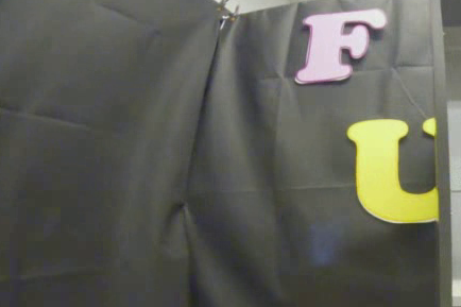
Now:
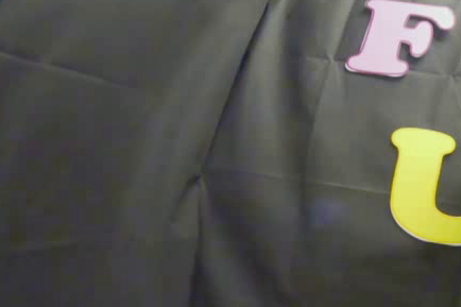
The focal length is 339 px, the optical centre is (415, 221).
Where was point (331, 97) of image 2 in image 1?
[288, 110]
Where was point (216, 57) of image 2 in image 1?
[180, 94]
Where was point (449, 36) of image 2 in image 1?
[384, 33]
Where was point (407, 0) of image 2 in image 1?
[340, 10]
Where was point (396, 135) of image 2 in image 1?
[351, 130]
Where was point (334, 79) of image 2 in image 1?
[287, 93]
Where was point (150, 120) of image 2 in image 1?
[129, 154]
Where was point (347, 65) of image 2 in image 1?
[297, 79]
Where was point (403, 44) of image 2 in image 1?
[342, 49]
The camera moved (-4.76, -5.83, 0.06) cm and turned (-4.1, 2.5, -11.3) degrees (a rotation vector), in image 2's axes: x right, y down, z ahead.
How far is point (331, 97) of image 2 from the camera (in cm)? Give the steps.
Same point in image 1: (288, 110)
Lens distortion: too large to triangulate
Estimated depth ≈ 40.5 cm
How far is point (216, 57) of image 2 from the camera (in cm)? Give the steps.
Same point in image 1: (180, 94)
Lens distortion: too large to triangulate
Estimated depth ≈ 35.1 cm
